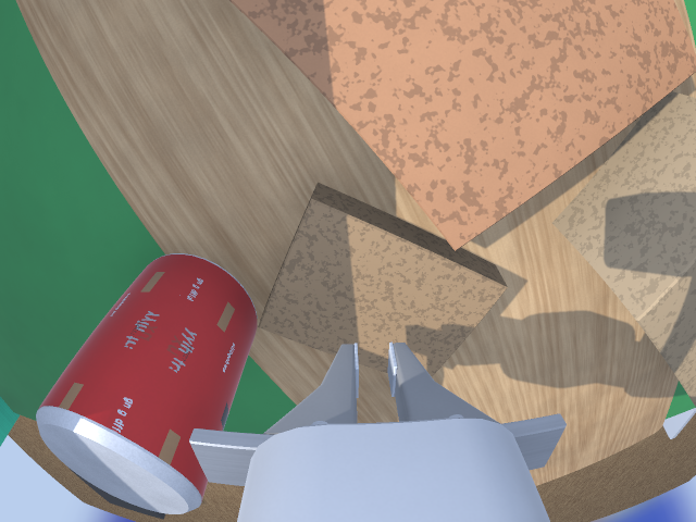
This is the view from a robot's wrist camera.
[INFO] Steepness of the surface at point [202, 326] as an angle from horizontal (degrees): 90 degrees
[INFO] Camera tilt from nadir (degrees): 31 degrees
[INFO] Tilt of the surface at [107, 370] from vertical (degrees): 0 degrees
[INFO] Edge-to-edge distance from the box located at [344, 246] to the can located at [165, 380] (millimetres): 6 mm
